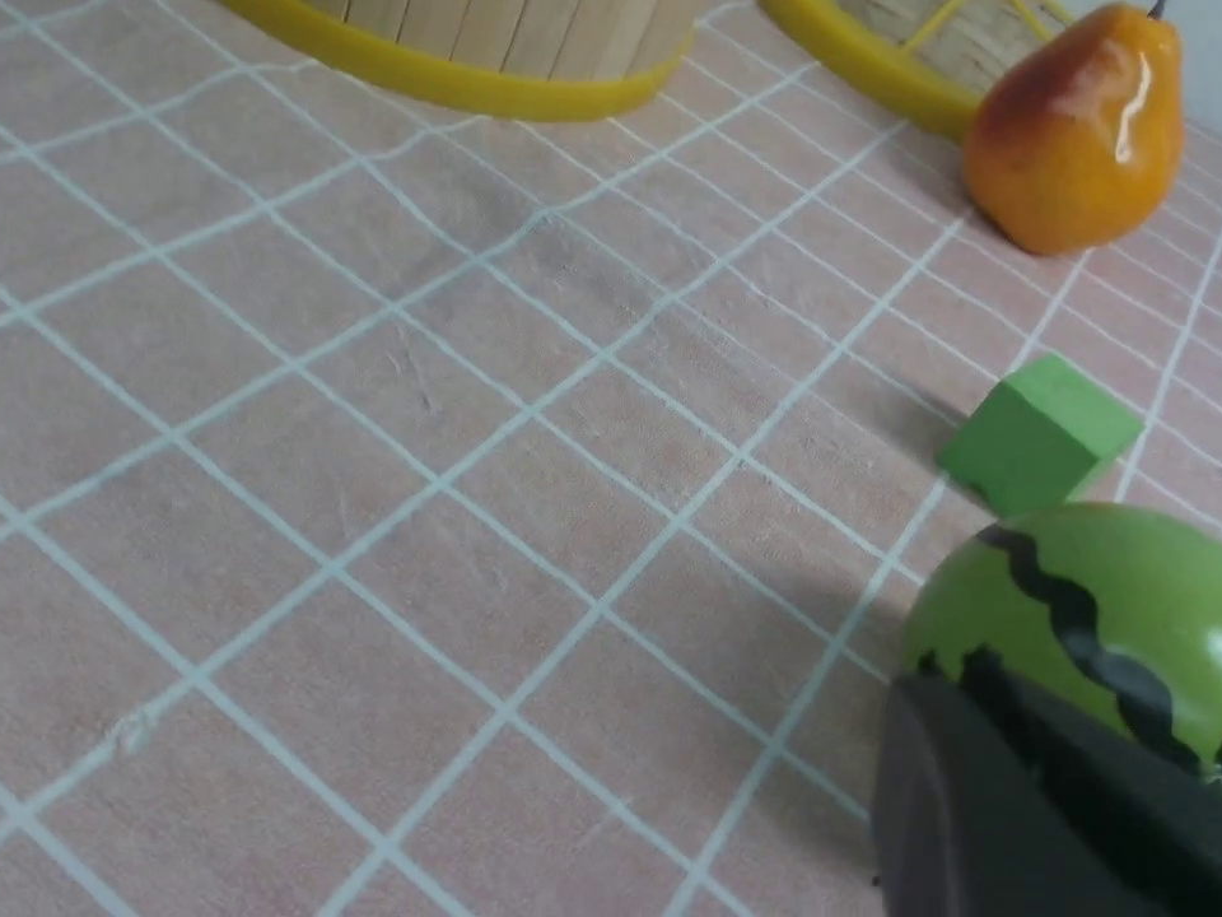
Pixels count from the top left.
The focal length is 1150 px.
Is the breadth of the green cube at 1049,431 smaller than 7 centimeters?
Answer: Yes.
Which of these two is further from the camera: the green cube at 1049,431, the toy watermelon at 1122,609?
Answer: The green cube, it's more distant.
